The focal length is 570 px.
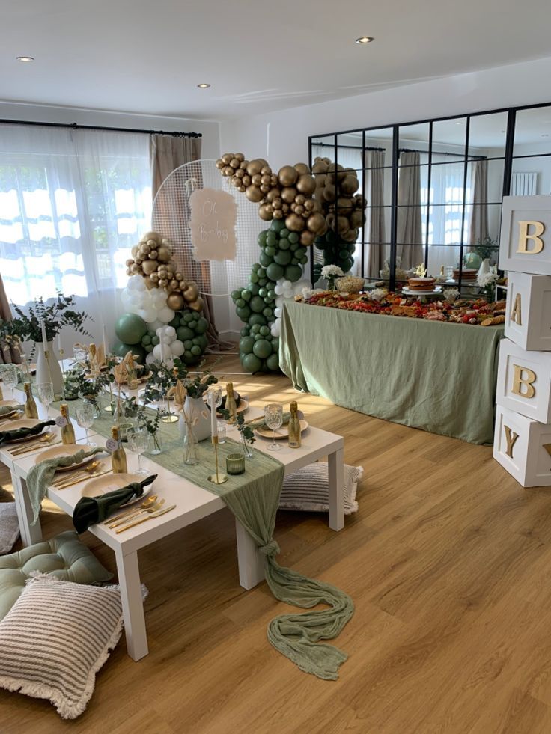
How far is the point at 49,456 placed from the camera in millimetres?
2467

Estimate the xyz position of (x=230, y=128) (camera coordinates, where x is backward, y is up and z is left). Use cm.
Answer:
(-629, 262, 50)

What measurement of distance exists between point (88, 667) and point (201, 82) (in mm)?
3999

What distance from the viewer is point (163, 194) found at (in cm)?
571

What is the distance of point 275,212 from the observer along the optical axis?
4.98 m

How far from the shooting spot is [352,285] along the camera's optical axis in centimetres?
493

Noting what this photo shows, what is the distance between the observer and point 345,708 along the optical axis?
5.94ft

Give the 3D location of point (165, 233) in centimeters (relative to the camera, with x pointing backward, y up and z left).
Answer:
(-566, 132, 109)

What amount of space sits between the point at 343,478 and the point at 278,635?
2.83ft

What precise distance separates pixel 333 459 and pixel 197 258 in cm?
322

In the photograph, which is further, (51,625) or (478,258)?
(478,258)

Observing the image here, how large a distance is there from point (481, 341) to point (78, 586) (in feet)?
8.88

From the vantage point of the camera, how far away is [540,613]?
7.22 feet

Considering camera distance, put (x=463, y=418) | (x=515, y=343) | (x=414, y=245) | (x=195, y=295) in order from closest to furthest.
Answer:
1. (x=515, y=343)
2. (x=463, y=418)
3. (x=414, y=245)
4. (x=195, y=295)

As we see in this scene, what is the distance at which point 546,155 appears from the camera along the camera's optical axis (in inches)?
152

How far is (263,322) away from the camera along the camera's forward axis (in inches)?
216

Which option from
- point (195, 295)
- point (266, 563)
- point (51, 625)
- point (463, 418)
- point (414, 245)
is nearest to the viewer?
point (51, 625)

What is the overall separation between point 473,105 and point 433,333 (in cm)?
180

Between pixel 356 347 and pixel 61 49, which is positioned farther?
pixel 356 347

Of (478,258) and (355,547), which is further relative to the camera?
(478,258)

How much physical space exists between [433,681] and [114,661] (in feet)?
3.61

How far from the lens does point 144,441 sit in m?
2.36

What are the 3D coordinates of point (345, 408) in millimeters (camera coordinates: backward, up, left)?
(-4586, -330, -561)
